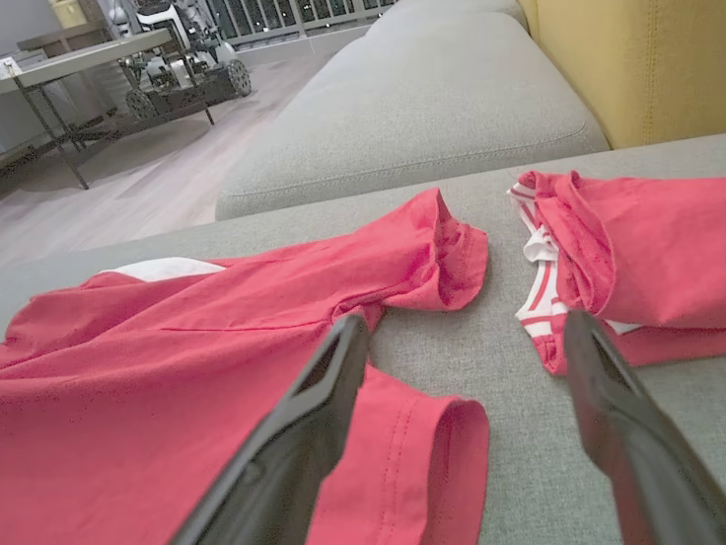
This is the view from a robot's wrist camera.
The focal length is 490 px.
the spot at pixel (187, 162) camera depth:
221.3 cm.
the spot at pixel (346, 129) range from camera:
72.1 cm.
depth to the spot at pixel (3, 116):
251.7 cm.
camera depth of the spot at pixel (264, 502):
7.0 cm.
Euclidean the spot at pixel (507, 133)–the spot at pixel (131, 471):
54.6 cm.
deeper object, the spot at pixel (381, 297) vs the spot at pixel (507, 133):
The spot at pixel (507, 133).
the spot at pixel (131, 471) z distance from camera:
23.6 cm.
